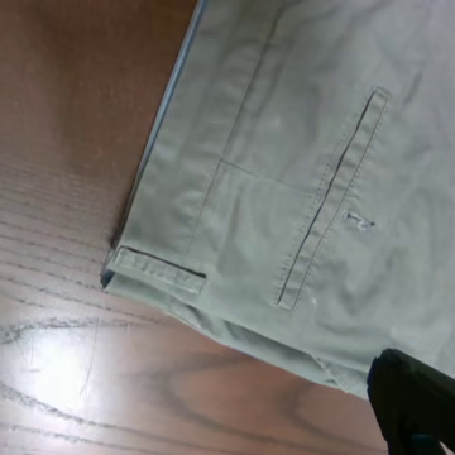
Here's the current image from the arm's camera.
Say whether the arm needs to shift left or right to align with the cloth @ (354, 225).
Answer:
right
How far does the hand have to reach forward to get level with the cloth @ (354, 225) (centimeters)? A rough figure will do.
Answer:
15
